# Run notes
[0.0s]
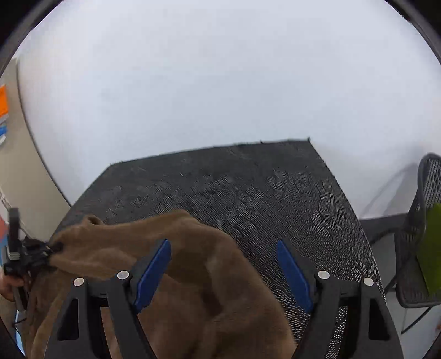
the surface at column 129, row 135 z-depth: 52.6 cm
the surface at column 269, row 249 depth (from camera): 21.7 cm
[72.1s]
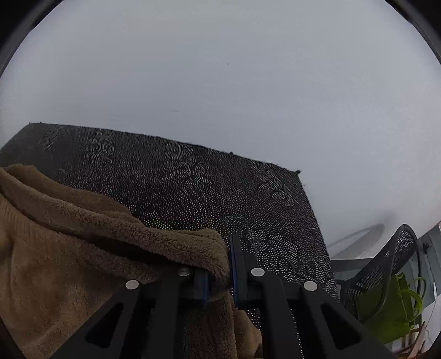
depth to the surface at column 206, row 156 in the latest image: 29.1 cm
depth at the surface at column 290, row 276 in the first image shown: 8.1 cm
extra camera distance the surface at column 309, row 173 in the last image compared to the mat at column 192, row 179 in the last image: 12.6 cm
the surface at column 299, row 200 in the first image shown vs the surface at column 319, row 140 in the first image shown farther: The surface at column 319, row 140 in the first image shown
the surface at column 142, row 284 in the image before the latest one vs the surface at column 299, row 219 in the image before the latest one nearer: The surface at column 142, row 284 in the image before the latest one
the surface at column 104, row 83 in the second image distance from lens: 21.2 cm
